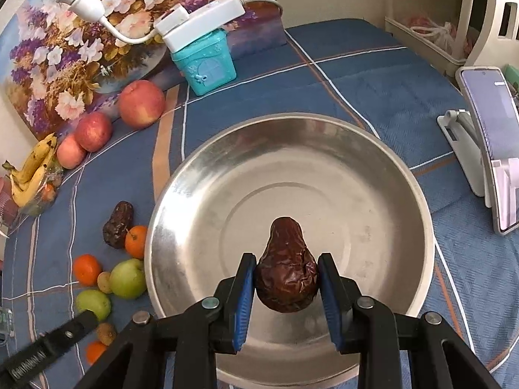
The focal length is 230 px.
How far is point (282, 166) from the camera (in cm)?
22.0
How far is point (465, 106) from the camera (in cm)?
22.2
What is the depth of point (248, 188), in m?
0.22
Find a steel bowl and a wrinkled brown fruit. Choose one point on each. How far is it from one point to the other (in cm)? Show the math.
Steel bowl: pixel (318, 170), depth: about 21.1 cm
Wrinkled brown fruit: pixel (286, 280), depth: about 9.7 cm
Gap in the image plane: about 7.0 cm
Depth gap = 21.1 - 9.7 = 11.4 cm
Total distance = sqrt(gap in the image plane^2 + depth gap^2) = sqrt(7.0^2 + 11.4^2) = 13.4 cm
